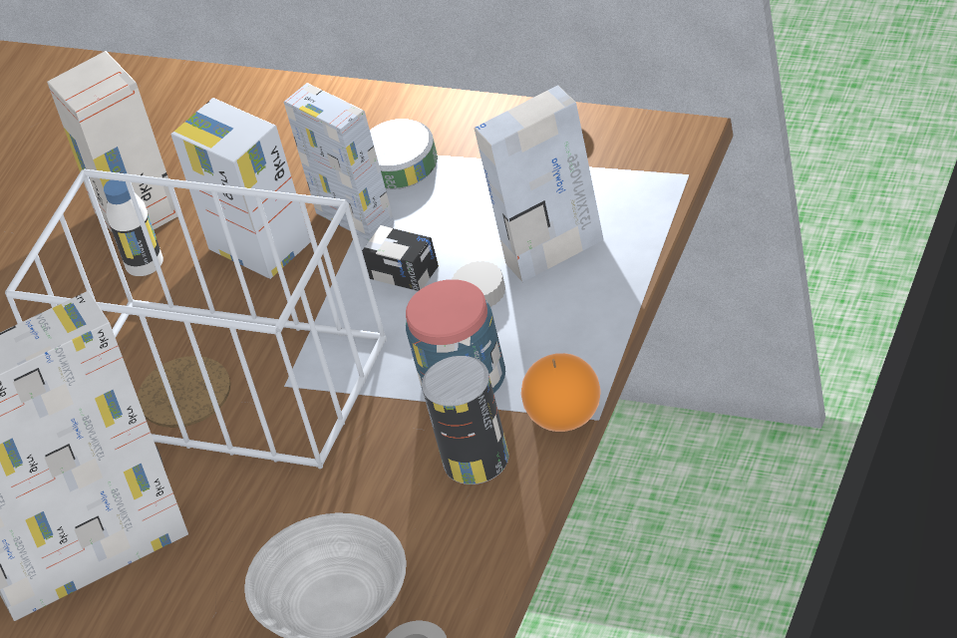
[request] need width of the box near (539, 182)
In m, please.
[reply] about 0.11 metres
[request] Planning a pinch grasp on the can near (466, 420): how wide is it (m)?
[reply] about 0.06 metres
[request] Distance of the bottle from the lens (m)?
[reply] about 3.12 metres
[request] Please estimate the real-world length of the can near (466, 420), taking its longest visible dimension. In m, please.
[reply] about 0.13 metres
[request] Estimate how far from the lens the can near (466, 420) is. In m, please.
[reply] about 2.79 metres
